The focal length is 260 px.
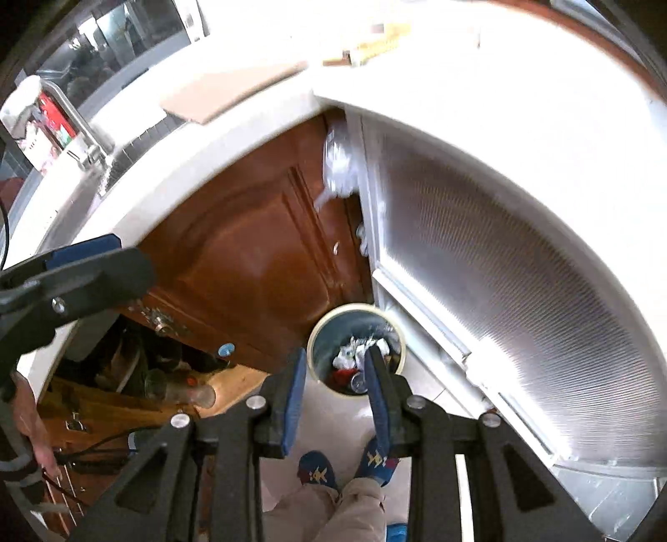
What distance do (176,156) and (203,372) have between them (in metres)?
0.757

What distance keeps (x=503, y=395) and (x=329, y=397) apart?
553 mm

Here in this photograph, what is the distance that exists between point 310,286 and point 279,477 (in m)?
0.659

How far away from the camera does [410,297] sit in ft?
1.413

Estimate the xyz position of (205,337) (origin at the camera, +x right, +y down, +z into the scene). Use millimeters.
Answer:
(-216, 87, 384)

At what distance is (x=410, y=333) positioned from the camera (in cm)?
71.1

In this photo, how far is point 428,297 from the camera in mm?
390

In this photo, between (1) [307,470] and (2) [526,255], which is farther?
(1) [307,470]

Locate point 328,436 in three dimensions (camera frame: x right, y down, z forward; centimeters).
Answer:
(-1.9, 47.0, 69.8)

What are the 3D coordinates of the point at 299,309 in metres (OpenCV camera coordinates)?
(-0.074, 0.050, 0.540)

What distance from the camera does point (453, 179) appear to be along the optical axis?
7.15 inches

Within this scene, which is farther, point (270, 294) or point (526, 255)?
point (270, 294)

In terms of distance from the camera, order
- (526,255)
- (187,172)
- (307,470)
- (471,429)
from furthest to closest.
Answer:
(307,470) → (187,172) → (526,255) → (471,429)

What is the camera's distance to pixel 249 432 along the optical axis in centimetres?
6.4

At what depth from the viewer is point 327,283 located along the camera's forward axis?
54.4cm

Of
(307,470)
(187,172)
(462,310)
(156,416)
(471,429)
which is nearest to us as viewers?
(471,429)

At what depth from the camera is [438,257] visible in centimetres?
29.8

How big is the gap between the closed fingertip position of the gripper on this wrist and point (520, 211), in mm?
147

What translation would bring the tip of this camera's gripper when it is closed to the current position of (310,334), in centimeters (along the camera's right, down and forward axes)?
(-6.5, 9.5, 54.3)

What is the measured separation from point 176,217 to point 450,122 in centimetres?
25.7

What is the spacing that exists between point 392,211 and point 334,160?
0.098 meters

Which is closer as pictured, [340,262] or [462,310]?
[462,310]

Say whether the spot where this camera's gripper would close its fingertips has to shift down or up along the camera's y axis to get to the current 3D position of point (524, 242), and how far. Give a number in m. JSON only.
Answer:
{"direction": "up", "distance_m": 0.070}

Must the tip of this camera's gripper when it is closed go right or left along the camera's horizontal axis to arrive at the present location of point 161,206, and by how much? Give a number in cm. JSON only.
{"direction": "left", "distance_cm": 16.3}

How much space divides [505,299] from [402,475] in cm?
66.6

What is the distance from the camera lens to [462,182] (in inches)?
6.88

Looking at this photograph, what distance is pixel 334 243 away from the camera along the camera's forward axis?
461 millimetres
